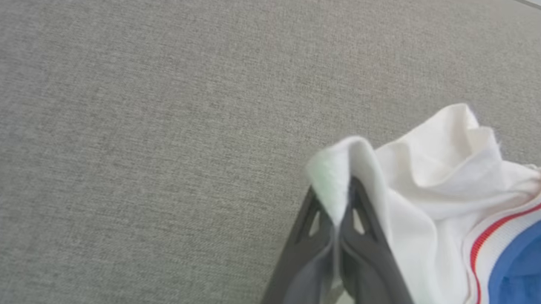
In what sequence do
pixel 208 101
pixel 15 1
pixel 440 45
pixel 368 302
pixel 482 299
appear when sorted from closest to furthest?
pixel 368 302, pixel 482 299, pixel 208 101, pixel 15 1, pixel 440 45

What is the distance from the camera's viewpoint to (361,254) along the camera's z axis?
0.238 ft

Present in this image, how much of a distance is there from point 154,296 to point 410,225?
0.100 meters

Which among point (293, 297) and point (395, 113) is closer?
point (293, 297)

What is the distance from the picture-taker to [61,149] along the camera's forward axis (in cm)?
17.0

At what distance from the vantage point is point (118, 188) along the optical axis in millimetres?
164

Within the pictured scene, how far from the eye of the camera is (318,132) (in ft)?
0.629

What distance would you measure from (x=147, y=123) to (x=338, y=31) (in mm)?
138

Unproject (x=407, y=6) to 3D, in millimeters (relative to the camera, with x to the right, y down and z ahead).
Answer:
(110, -118, 281)

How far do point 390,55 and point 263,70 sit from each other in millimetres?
90

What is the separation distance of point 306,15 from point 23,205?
0.190 m

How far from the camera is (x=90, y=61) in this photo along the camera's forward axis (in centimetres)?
19.8

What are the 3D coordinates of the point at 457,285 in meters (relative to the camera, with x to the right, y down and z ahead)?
(0.070, 0.050, 0.125)

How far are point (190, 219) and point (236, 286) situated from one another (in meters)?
0.035

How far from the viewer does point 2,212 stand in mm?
153

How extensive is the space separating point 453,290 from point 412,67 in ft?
0.516

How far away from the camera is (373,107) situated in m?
0.207

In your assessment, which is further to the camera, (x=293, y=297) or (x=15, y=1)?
(x=15, y=1)

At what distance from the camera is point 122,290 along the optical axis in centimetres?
14.3

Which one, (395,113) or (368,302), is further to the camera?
(395,113)

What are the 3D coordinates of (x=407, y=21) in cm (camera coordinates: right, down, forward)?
(10.4, -10.0, 26.6)

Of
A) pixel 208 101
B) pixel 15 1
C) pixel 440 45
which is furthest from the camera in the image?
pixel 440 45

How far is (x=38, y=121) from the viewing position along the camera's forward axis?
176mm
